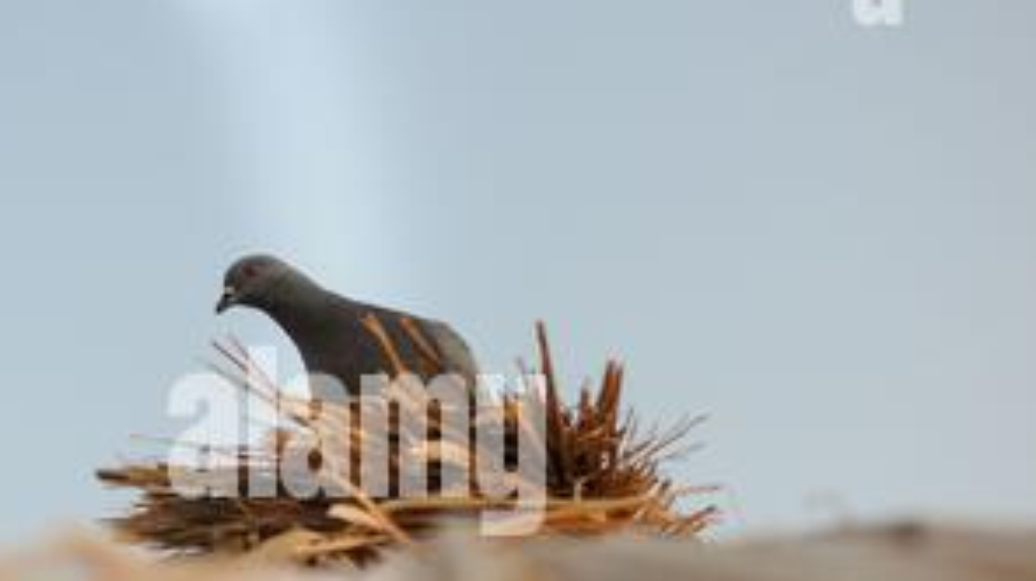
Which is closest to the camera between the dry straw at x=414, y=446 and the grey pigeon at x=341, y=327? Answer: Of the dry straw at x=414, y=446 and the grey pigeon at x=341, y=327, the shallower in depth is the dry straw.
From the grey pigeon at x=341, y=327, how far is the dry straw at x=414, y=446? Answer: A straight line from the grey pigeon at x=341, y=327 to the dry straw at x=414, y=446 would be 351 millimeters long.
